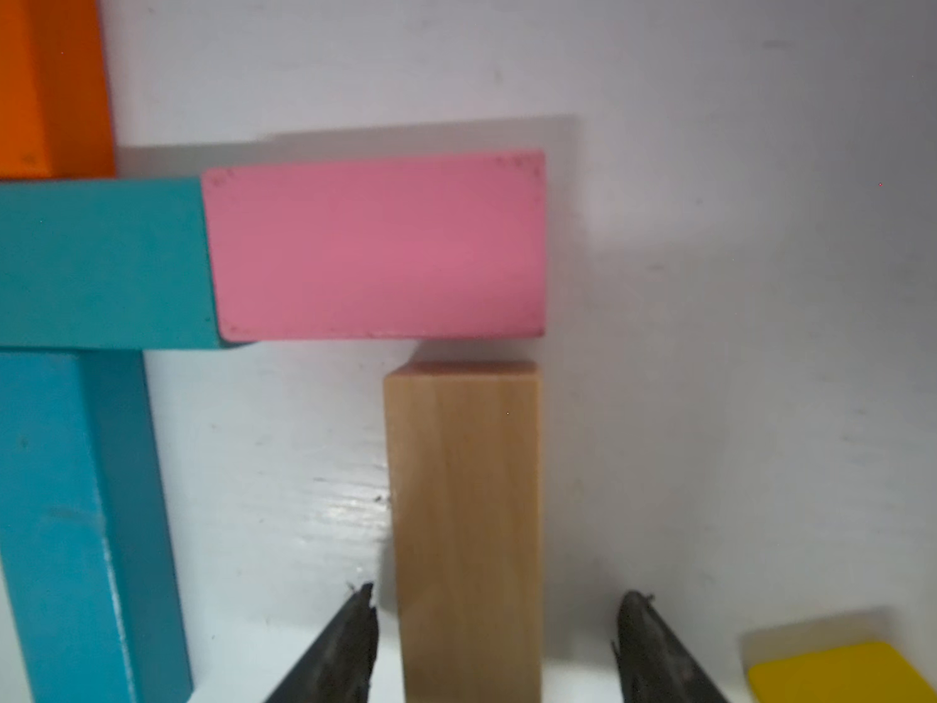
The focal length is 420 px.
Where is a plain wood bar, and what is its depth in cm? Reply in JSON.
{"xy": [465, 522], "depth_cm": 8.2}
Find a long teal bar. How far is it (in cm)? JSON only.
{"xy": [70, 536], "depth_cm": 9.2}
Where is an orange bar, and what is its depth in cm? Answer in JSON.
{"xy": [3, 85], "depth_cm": 7.4}
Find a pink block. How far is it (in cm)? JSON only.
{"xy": [376, 246], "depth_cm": 7.3}
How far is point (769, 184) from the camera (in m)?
0.08
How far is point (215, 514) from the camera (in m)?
0.10
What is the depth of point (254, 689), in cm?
11.1
